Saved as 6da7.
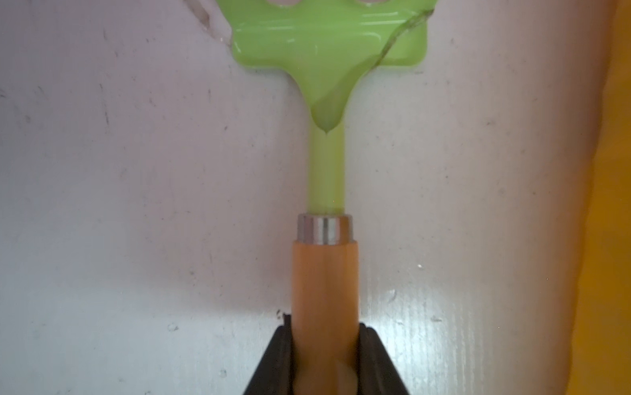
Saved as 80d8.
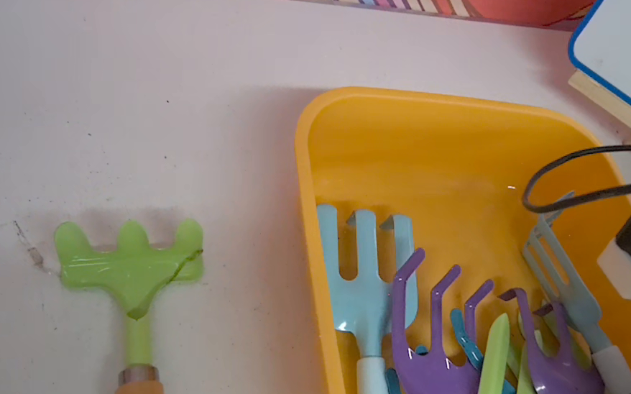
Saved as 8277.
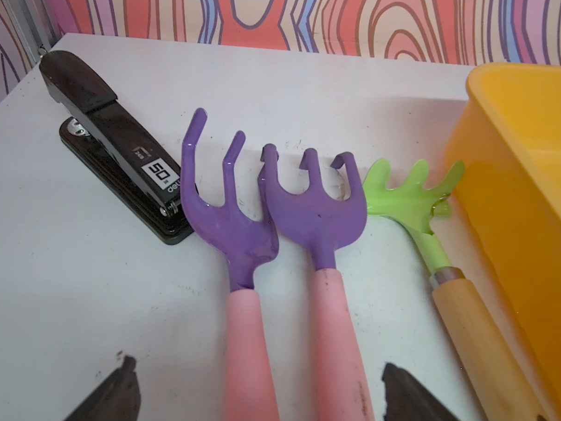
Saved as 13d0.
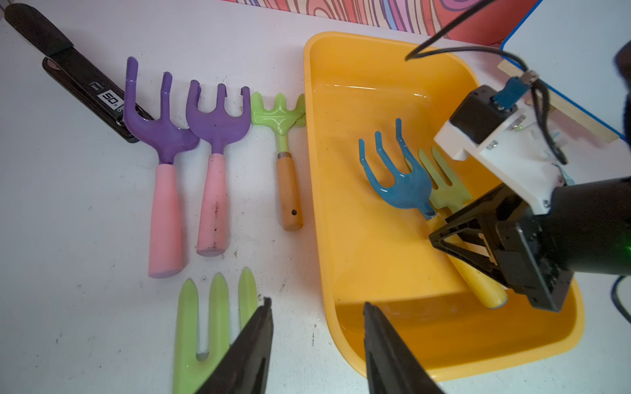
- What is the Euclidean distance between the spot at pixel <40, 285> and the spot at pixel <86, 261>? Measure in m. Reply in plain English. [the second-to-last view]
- The distance of the spot at pixel <40, 285> from the spot at pixel <86, 261> is about 0.026 meters.
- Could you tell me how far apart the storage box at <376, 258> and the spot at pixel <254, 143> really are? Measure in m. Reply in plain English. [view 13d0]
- The distance of the storage box at <376, 258> from the spot at pixel <254, 143> is about 0.199 meters.
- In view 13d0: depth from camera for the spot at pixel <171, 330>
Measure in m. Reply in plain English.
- From the look of it, the spot at pixel <171, 330> is 0.194 meters from the camera.
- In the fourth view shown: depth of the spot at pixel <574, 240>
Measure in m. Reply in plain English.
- Relative to the camera, the spot at pixel <574, 240> sits at a depth of 0.138 meters.
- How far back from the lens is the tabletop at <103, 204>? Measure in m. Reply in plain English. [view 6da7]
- Measured from the camera, the tabletop at <103, 204> is 0.117 meters away.
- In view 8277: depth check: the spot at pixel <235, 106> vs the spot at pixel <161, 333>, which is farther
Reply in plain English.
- Of the spot at pixel <235, 106> and the spot at pixel <161, 333>, the one farther from the camera is the spot at pixel <235, 106>.
